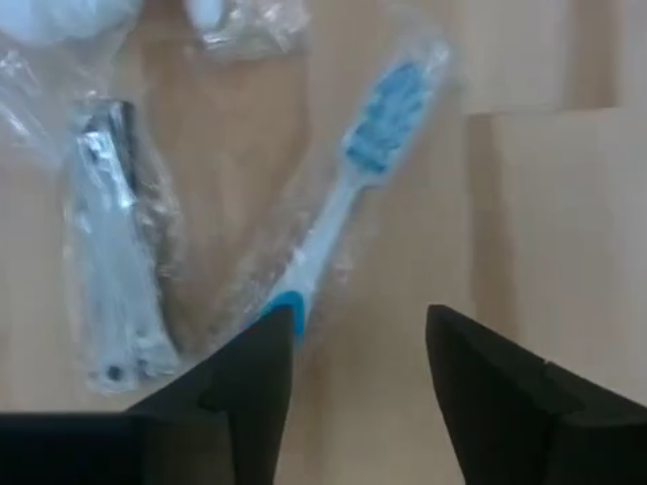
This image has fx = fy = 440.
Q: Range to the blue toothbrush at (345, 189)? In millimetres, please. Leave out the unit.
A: 123
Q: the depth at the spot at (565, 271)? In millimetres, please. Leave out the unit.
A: 123
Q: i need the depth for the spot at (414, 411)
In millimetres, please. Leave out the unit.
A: 124
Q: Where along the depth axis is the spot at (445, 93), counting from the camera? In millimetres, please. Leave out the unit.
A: 123
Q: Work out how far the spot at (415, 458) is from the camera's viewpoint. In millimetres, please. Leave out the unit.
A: 124
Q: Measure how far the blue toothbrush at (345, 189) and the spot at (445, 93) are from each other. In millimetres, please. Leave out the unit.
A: 39
